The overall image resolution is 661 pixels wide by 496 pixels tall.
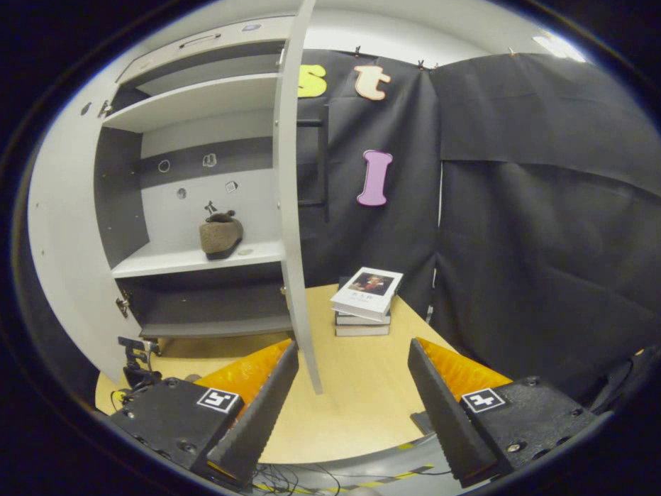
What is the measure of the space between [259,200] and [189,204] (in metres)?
0.248

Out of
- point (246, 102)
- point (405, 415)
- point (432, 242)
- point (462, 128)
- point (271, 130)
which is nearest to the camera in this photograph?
point (405, 415)

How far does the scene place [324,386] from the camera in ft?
1.469

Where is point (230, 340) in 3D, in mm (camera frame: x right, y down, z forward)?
(-320, 320, 599)

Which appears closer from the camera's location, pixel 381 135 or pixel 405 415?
pixel 405 415

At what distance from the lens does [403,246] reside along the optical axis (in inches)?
43.87

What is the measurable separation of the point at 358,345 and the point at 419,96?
51.94 inches

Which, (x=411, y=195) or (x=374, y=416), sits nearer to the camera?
(x=374, y=416)

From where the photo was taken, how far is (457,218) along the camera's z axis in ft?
3.171

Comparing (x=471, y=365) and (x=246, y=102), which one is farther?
(x=246, y=102)

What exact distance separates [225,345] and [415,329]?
0.604 m

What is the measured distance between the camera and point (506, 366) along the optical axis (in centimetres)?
66.8

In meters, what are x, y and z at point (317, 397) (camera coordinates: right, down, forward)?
(-0.040, 0.390, 0.415)

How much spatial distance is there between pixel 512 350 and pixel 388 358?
0.690 meters

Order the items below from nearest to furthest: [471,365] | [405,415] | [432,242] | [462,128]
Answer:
[471,365], [405,415], [462,128], [432,242]

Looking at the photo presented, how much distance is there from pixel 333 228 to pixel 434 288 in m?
0.726

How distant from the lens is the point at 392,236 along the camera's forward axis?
3.571 ft

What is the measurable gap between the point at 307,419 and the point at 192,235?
2.275ft

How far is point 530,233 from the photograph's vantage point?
595mm

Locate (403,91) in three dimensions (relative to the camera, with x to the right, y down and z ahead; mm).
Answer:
(344, -918, 845)

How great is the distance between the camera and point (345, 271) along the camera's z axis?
110.8cm

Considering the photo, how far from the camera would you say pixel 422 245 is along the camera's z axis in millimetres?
1126

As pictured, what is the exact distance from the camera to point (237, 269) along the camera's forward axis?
752mm
